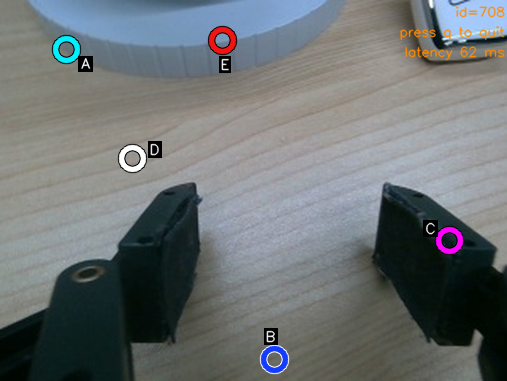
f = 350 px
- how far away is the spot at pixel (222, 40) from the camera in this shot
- around 138 millimetres
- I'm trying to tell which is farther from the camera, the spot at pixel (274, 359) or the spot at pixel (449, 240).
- the spot at pixel (274, 359)
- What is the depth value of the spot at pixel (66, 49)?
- around 154 millimetres
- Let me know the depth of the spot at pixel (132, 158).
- around 126 millimetres
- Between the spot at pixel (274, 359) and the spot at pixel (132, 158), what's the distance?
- around 83 millimetres
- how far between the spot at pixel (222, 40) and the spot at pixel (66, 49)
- around 73 millimetres
